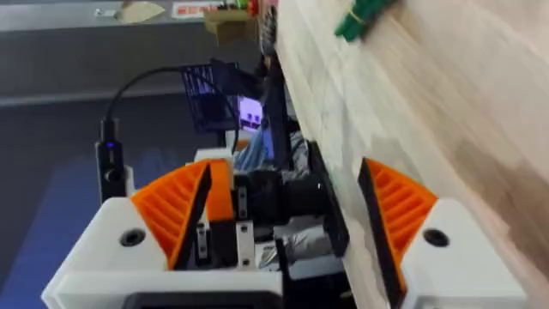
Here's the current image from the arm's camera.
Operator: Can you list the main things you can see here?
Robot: Orange and white gripper fingers, a wooden tabletop, a green bundle, a black device with a cable, a lit screen
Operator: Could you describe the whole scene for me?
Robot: A gripper with white and orange ridged fingers is held over a pale wooden tabletop, where a dark green bundle lies near the top edge. The view looks tilted sideways, and beyond the table there is a dark floor, some black equipment with a cable and a glowing screen. Parts of the picture are blurry.
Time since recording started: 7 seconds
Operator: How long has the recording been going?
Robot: The recording has been going for 7 seconds.
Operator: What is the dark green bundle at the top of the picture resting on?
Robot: A light wooden surface
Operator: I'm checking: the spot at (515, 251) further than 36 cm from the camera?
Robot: no
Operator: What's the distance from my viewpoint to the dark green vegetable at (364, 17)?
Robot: about 29.0 cm
